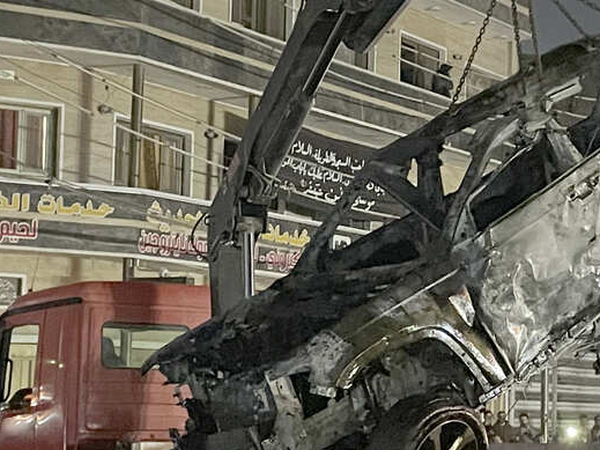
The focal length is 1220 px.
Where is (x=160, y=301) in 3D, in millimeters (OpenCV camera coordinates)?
(-1249, 696, 11258)

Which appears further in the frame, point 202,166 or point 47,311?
point 202,166

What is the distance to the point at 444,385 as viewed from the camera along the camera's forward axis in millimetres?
8032

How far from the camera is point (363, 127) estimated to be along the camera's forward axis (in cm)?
2839

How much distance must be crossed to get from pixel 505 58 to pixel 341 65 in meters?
8.64

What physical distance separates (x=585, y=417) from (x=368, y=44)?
20545mm

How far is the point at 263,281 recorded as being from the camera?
27673mm

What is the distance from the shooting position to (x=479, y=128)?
8583 millimetres

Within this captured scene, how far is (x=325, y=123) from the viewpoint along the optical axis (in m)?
28.3

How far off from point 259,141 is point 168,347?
86.8 inches

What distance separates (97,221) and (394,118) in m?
8.59

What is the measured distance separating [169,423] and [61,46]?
14.0m

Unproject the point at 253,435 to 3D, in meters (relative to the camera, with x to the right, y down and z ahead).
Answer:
(-0.29, 1.35, 7.87)

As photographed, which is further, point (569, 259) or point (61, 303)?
point (61, 303)

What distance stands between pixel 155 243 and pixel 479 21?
11.9m

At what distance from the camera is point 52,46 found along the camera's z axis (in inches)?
930

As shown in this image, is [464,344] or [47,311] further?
[47,311]

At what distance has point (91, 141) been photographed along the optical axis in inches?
973

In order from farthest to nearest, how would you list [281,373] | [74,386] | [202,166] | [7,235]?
1. [202,166]
2. [7,235]
3. [74,386]
4. [281,373]

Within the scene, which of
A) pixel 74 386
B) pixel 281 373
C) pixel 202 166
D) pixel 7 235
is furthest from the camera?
pixel 202 166

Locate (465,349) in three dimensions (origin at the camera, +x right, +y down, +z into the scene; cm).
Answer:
(108, 82, 787)

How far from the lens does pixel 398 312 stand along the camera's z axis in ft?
25.2

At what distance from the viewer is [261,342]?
7.91 m
